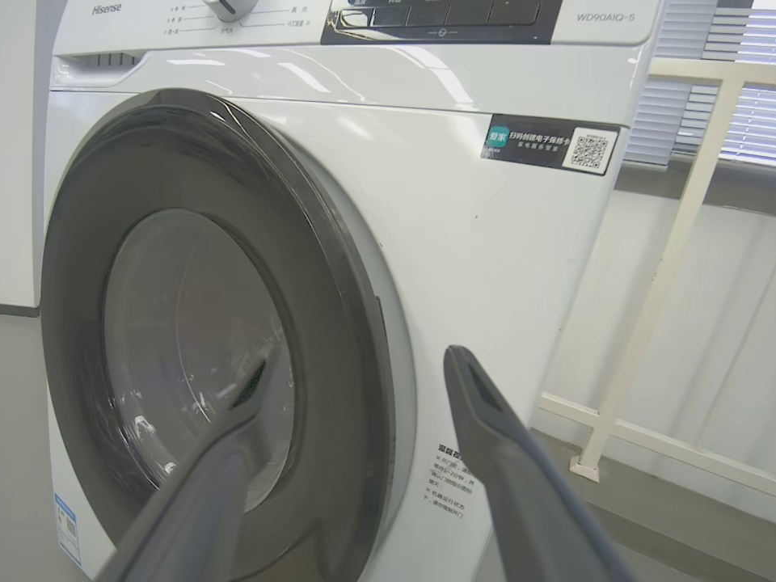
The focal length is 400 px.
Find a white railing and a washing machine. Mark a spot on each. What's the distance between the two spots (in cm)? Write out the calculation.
White railing: at (732, 75), depth ≈ 71.3 cm
Washing machine: at (334, 162), depth ≈ 27.3 cm
Difference across the image ≈ 79.4 cm
Depth difference = 71.3 - 27.3 = 44.0 cm
Total distance = √(difference across the image² + depth difference²) = √(79.4² + 44.0²) = 90.8 cm
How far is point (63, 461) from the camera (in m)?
0.544
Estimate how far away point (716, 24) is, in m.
0.751
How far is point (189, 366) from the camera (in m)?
0.440
